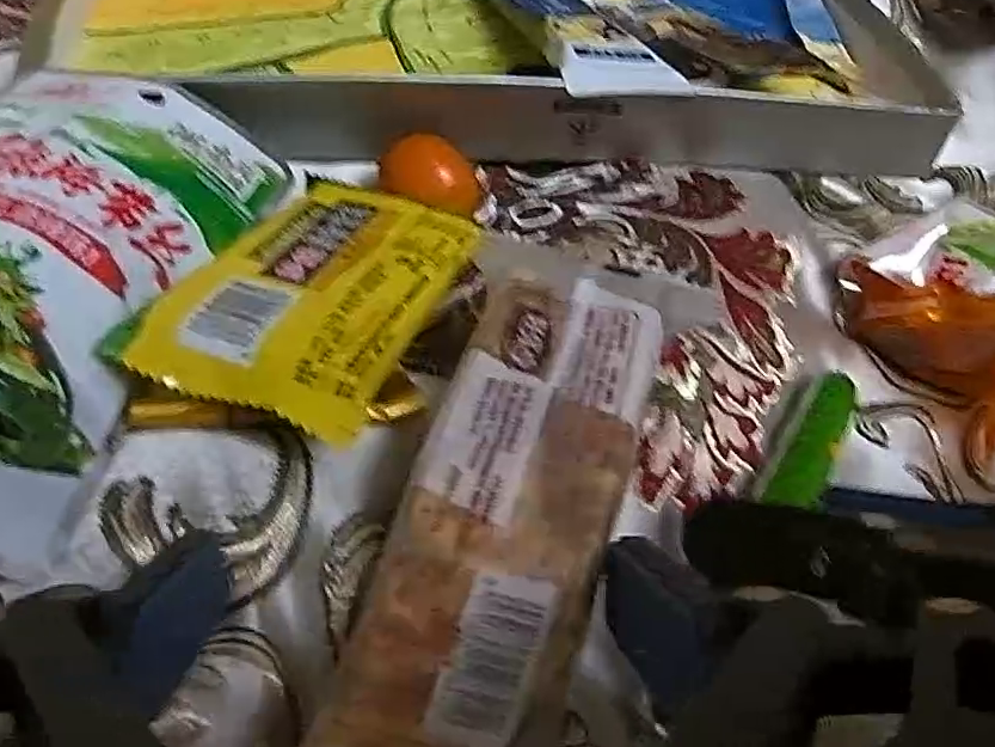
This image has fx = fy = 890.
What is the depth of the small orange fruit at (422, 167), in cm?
27.1
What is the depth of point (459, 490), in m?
0.161
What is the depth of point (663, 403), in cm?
21.0
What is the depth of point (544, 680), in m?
0.135
